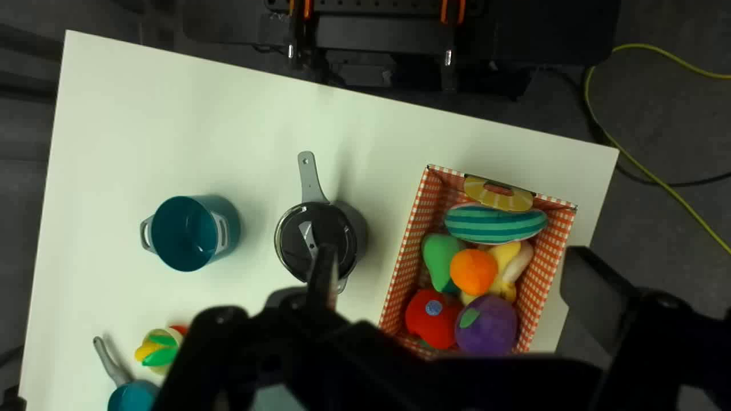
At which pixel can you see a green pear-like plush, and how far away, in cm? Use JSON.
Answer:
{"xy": [440, 260], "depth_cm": 54.8}

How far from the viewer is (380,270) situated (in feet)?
2.123

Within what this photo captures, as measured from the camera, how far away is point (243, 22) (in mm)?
603

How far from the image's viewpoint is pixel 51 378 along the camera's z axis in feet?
2.686

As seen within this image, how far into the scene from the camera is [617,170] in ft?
4.172

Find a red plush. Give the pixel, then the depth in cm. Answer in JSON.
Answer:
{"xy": [432, 319], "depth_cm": 55.2}

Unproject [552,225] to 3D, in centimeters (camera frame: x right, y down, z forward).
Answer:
(22.5, 2.3, 50.8)

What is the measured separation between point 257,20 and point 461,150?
345 millimetres

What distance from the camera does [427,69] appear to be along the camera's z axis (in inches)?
53.22

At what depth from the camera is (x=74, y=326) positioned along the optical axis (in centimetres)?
79.2

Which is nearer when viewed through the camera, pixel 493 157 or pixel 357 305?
pixel 493 157

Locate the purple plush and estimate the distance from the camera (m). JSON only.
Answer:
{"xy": [489, 329], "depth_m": 0.491}

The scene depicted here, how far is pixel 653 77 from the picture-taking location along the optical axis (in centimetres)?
123.6

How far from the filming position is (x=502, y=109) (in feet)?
4.448

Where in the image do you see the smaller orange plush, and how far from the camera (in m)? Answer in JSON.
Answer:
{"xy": [473, 272], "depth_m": 0.508}

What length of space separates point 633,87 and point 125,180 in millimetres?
1361

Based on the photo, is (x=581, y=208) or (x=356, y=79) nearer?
(x=581, y=208)

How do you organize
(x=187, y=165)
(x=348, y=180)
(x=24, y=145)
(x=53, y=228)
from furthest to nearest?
(x=24, y=145) > (x=53, y=228) > (x=187, y=165) > (x=348, y=180)

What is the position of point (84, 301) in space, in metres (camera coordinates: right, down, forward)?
(-0.524, 0.177, 0.780)

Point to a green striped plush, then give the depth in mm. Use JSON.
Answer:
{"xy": [495, 223], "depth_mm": 479}

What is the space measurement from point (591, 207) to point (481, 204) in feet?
0.586

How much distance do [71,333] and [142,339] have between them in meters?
0.158
